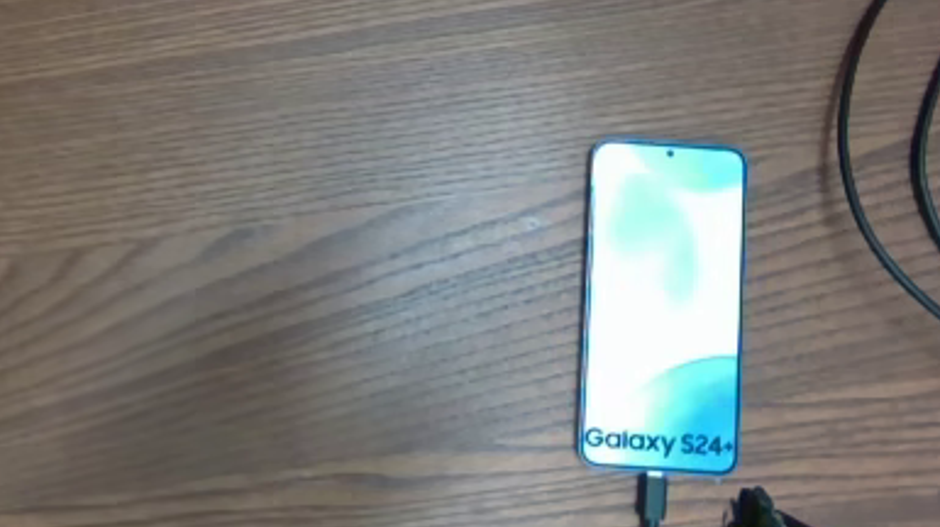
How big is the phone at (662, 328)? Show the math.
Actual span ≈ 15.8 cm
Opposite edges: (658, 468), (669, 141)
Span in pixels = √((669 - 658)² + (468 - 141)²) = 327 px
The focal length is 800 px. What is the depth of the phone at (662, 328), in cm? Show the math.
Depth = focal length × actual span / span in pixels = 800 × 15.8 / 327 = 38.7 cm
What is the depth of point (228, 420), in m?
0.386
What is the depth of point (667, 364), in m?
0.379
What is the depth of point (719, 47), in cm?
40.1
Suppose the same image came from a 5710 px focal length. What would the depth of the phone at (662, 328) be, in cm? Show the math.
Depth = focal length × actual span / span in pixels = 5710 × 15.8 / 327 = 275.9 cm
